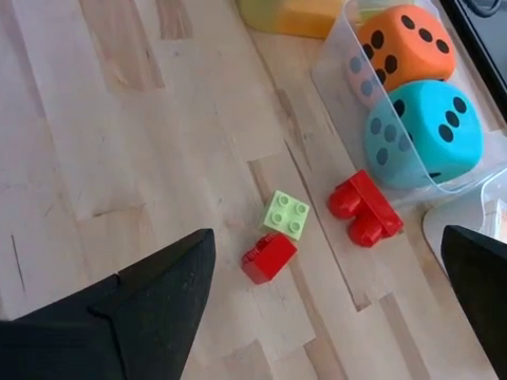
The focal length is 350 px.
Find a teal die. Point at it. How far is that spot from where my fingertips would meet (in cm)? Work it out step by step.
Where the fingertips would meet: pixel (339, 246), depth ≈ 10.9 cm
Teal die: pixel (425, 121), depth ≈ 28.8 cm
Ahead = object depth - fingertip depth = 28.8 - 10.9 = 17.9 cm
Right of the fingertips ≈ 9.0 cm
Down from the fingertips ≈ -7.4 cm
Total distance = √(ahead² + right² + down²) = √(17.9² + 9.0² + (-7.4)²) = 21.4 cm
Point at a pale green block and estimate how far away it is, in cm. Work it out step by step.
Position in the image: (286, 212)
Edges: (267, 206), (304, 223)
Size in pixels = √((304 - 267)² + (223 - 206)²) = 41 px
Physical size ≈ 3.3 cm
Distance from the camera = focal length × physical size / size in pixels = 350 × 3.3 / 41 = 28.2 cm
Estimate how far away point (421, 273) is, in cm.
33.9
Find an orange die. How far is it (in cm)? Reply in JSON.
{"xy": [404, 45], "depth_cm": 31.2}
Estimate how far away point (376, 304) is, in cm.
30.6
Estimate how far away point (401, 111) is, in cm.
30.7
